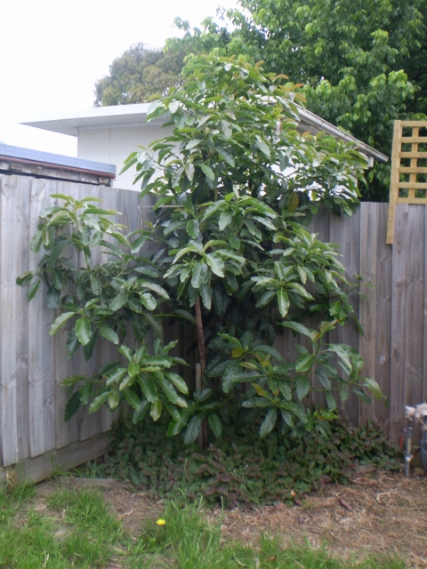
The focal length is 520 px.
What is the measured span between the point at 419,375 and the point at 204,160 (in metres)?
1.98

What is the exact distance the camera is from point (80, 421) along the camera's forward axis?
3301 millimetres

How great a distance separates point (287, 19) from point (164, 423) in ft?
33.4

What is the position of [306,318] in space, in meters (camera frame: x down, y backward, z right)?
(0.24, -3.71, 0.66)

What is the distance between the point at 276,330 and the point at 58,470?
5.61ft

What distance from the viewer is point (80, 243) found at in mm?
2916

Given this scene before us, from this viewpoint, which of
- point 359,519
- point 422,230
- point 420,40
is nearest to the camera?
point 359,519

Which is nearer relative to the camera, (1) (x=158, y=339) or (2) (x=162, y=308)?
(1) (x=158, y=339)

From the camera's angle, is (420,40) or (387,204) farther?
(420,40)

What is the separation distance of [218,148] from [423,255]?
152 cm

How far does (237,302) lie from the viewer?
11.6ft

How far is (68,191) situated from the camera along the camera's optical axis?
10.3ft

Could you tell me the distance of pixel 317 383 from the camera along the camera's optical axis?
12.2 feet

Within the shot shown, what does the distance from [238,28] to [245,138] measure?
1064 centimetres

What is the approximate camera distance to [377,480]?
3133mm

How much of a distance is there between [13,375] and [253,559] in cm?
155

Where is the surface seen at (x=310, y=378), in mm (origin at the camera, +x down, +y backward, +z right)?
(673, -3732, 692)

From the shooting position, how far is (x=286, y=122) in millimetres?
3334

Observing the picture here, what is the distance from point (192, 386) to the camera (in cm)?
411

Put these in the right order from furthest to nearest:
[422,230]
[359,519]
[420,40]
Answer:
1. [420,40]
2. [422,230]
3. [359,519]

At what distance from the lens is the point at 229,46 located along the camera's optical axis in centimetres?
1113

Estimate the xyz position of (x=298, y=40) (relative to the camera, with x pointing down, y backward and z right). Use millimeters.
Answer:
(-5298, -11297, 1843)

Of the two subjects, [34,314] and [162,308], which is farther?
[162,308]
